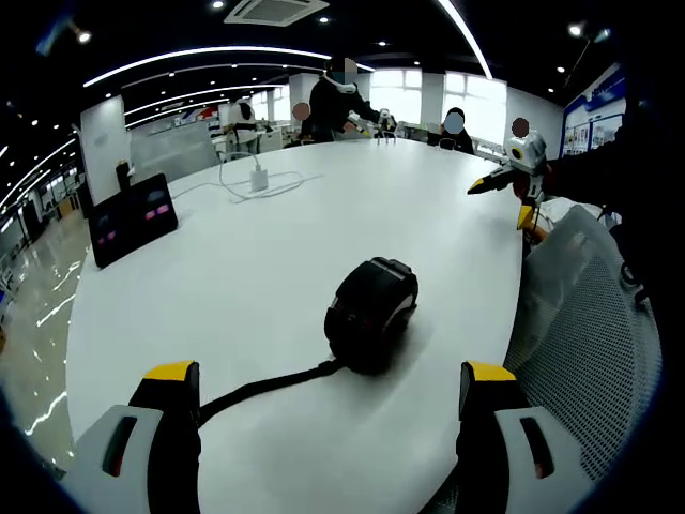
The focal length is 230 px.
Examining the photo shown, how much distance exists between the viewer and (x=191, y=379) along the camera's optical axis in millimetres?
74

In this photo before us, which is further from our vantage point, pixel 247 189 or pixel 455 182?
pixel 455 182

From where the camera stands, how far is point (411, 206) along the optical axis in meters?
0.488

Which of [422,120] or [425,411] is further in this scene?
[422,120]

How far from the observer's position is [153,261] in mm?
312

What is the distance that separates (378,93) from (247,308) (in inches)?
274.18

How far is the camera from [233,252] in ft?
1.100

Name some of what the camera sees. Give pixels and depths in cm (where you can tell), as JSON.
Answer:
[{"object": "tape measure", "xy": [369, 310], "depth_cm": 14.8}, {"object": "mesh chair", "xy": [588, 321]}]

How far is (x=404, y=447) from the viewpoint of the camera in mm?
128

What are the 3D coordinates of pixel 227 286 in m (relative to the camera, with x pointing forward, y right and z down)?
(0.272, -0.144, 0.034)

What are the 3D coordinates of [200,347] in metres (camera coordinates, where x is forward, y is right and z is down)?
(0.195, -0.144, 0.092)

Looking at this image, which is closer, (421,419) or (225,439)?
(225,439)

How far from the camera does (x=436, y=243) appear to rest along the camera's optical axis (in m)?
0.361

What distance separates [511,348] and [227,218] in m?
0.537

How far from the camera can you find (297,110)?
9.322 ft

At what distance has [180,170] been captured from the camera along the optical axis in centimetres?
85.7

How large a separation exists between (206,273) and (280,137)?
3.710 metres

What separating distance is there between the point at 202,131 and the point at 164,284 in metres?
1.047
